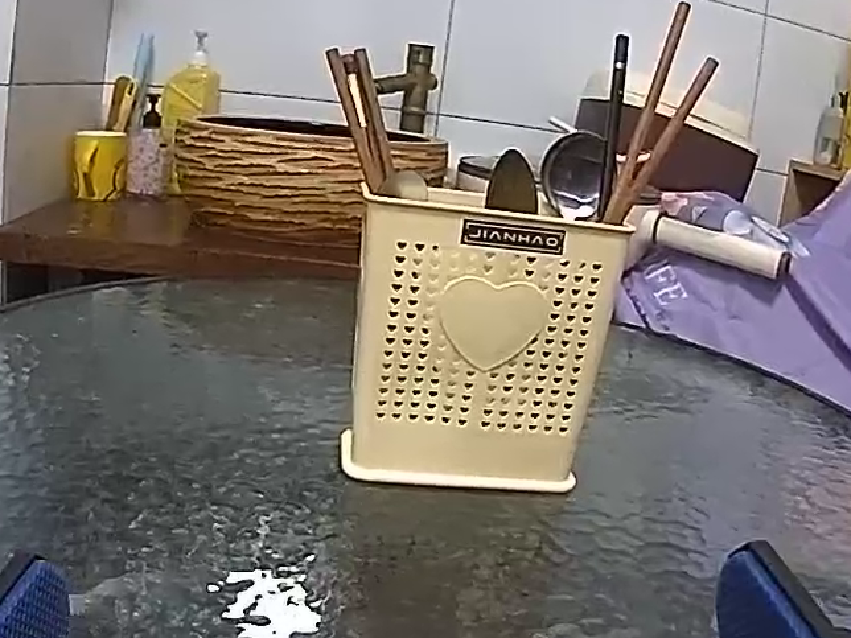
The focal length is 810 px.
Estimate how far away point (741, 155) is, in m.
1.18
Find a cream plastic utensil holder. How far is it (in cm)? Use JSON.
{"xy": [480, 334], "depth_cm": 41.8}
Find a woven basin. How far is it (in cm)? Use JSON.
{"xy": [246, 173], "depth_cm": 97.7}
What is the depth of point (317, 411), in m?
0.53
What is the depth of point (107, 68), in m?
1.31
